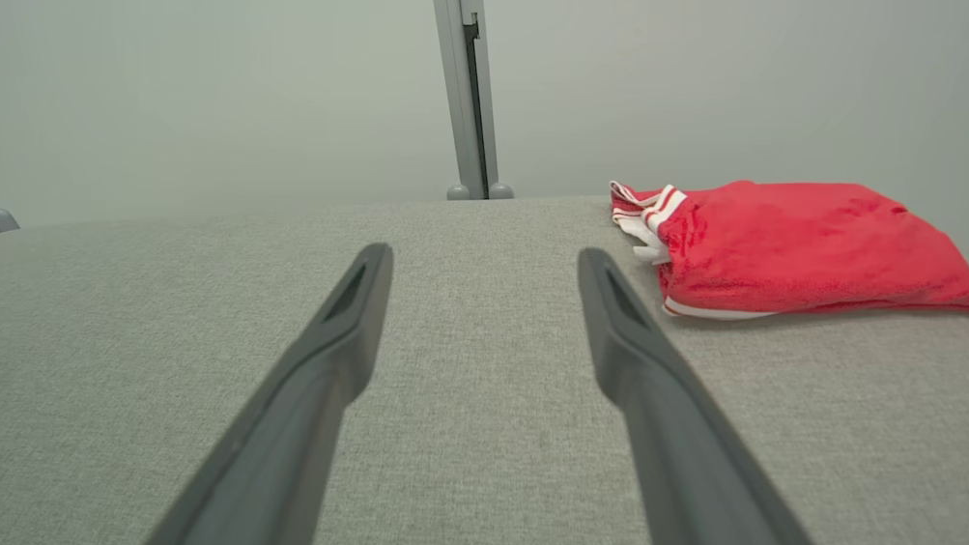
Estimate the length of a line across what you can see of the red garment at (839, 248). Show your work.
True span ≈ 20.5 cm
Endpoints: (635, 250), (956, 248)
Span in pixels = sqrt((956 - 635)^2 + (250 - 248)^2) = 321 px
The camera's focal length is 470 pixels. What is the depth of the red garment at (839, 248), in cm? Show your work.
Depth = focal length * true span / span in pixels = 470 * 20.5 / 321 = 30.0 cm
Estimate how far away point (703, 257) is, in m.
0.27
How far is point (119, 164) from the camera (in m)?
0.84
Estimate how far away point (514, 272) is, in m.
0.35
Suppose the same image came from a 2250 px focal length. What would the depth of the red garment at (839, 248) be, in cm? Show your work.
Depth = focal length * true span / span in pixels = 2250 * 20.5 / 321 = 143.7 cm
